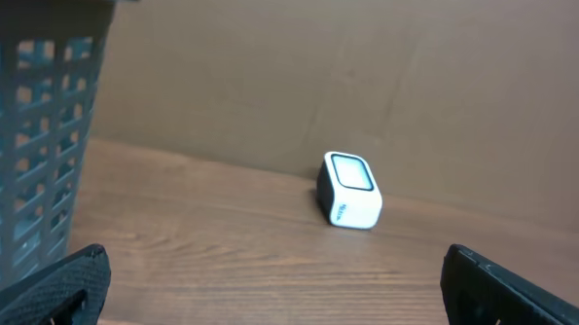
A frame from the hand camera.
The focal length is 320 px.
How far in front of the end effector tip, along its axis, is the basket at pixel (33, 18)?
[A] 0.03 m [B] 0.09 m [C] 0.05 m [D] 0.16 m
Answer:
B
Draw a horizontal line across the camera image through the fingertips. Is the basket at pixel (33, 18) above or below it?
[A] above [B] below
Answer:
A
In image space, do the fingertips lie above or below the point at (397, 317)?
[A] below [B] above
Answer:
B
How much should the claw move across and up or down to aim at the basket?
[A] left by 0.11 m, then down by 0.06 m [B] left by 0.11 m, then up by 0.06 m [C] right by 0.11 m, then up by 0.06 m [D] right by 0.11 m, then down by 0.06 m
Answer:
B
